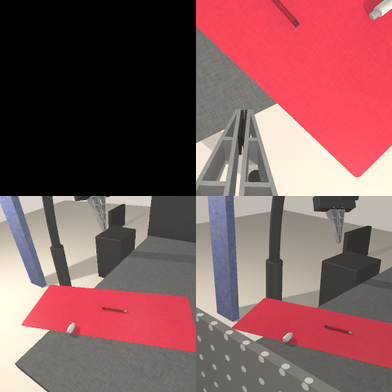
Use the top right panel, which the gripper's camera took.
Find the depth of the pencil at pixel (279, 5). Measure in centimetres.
About 39.3 cm.
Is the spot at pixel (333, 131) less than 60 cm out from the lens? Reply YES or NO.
YES
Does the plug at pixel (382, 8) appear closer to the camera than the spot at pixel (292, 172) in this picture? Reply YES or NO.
YES
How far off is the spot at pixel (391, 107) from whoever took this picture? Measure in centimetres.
47.0 cm or so.
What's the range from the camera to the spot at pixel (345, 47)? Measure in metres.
Roughly 0.436 m.
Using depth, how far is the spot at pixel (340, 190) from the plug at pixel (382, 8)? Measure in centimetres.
~112.7 cm
